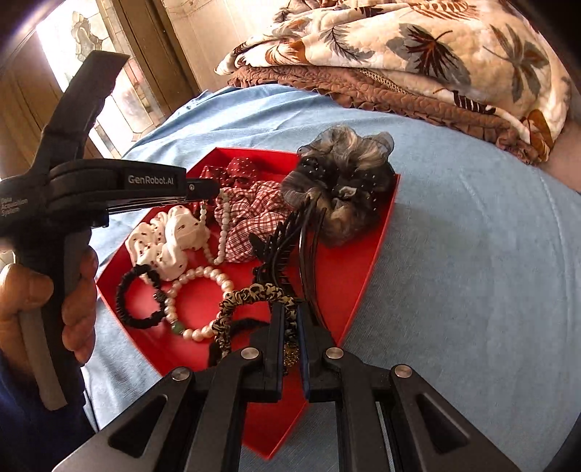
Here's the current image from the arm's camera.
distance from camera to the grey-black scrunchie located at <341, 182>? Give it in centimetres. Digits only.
17.2
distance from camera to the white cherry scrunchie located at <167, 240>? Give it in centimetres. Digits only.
18.2
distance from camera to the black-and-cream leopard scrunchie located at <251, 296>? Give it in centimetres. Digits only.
13.2
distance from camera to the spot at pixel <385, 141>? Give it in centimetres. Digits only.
14.9
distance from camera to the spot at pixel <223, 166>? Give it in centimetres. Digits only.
28.1
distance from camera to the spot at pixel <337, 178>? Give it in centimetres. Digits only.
17.4
